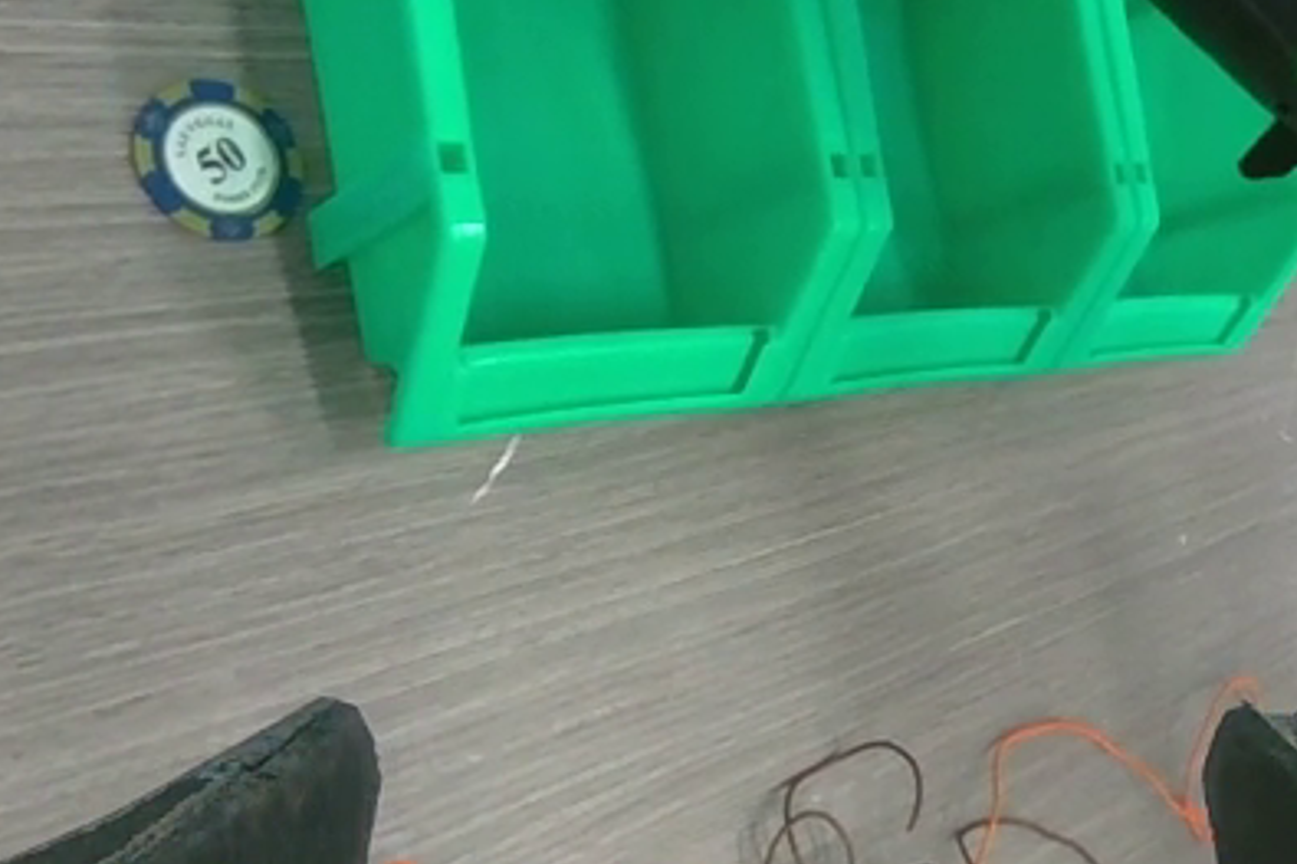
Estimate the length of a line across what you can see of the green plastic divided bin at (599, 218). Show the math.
True size ~ 13.7 cm
Edges: (325, 115), (844, 28)
Size in pixels = sqrt((844 - 325)**2 + (115 - 28)**2) = 526 px
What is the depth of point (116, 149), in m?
0.337
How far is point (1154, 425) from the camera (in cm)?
58.9
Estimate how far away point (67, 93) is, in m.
0.331
